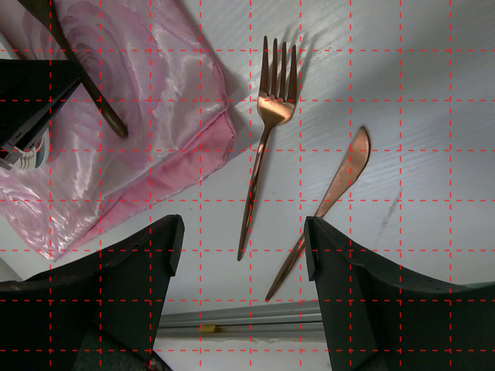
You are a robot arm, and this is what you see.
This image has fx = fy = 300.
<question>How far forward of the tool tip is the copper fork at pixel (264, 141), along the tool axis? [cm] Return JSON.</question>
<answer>{"value_cm": 8.4}</answer>
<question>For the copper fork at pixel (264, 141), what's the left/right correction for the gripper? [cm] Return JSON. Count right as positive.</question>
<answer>{"right_cm": 1.2}</answer>
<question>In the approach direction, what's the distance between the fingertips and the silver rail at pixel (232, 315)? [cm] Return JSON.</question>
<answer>{"value_cm": 3.5}</answer>
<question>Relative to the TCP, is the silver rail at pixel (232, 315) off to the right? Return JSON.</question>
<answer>{"value": false}</answer>
